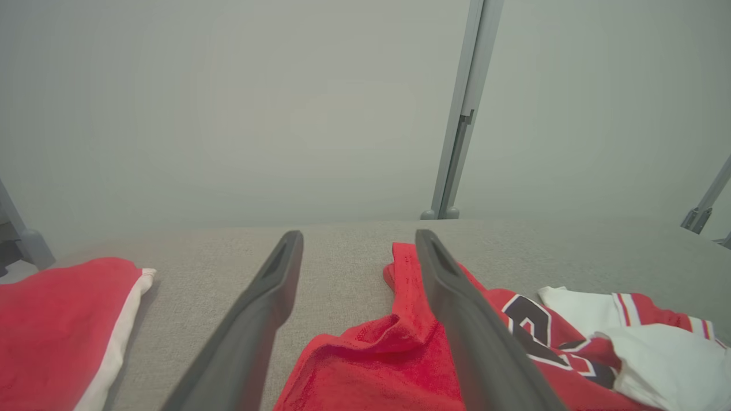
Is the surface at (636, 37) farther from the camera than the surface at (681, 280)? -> yes
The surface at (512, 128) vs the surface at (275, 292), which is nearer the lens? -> surface at (275, 292)
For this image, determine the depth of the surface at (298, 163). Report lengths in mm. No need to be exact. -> 651
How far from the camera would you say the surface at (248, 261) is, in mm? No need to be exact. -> 335
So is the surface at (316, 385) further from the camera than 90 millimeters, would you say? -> yes
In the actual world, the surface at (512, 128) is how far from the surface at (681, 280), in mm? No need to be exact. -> 475
